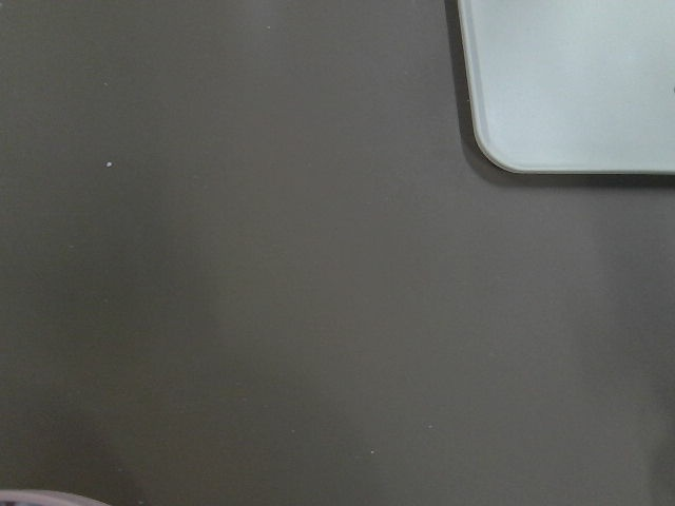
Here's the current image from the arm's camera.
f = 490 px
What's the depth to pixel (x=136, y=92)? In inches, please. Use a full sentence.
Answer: Pixel (x=136, y=92) lies at roughly 13.6 in from the camera.
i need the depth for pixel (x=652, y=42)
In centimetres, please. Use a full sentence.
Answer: Pixel (x=652, y=42) is at a depth of 42.3 cm.
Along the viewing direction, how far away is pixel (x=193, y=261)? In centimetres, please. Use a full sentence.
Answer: The distance between the lens and pixel (x=193, y=261) is 32.5 cm.
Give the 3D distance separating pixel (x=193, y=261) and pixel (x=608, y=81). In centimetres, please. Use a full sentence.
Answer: Taking depth into account, pixel (x=193, y=261) and pixel (x=608, y=81) are 36.2 cm apart.
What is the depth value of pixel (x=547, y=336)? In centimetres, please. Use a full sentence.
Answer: In camera coordinates, pixel (x=547, y=336) has a depth of 34.9 cm.
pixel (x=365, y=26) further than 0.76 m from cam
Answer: No.
